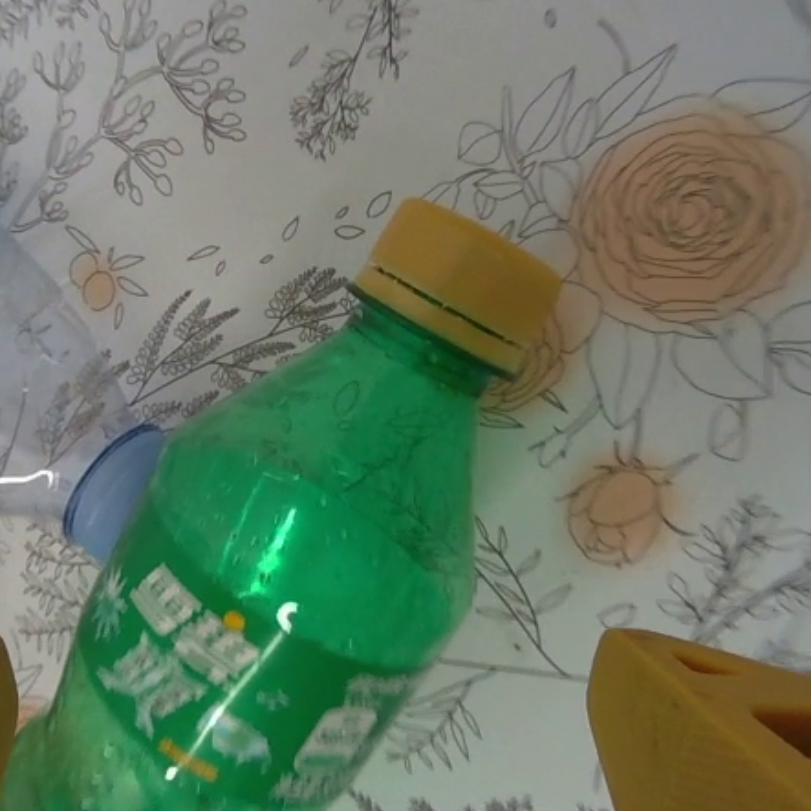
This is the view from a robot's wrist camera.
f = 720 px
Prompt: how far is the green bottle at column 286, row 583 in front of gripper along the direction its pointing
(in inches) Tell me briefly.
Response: It's 0.5 in.

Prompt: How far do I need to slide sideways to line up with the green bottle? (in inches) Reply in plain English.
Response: 0.1 in to the left to line up with the green bottle.

